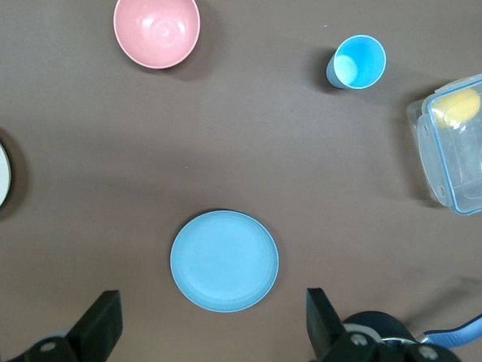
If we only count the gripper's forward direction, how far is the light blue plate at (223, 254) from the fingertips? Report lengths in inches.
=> Approximately 16.7 in.
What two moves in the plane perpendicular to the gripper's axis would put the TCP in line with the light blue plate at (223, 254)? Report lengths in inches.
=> Left: 0.3 in; down: 5.4 in.
